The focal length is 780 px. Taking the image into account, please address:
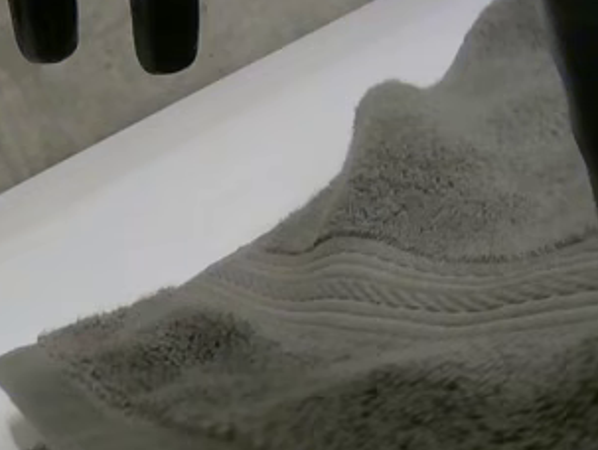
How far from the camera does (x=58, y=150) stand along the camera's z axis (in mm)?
627

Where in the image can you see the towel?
[385, 421]

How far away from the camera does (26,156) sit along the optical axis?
0.61 meters

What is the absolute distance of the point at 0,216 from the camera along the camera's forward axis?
0.56 metres

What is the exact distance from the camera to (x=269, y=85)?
64.4 centimetres

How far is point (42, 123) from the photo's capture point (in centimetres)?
61.9

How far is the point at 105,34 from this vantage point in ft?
2.11

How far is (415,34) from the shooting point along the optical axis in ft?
2.12
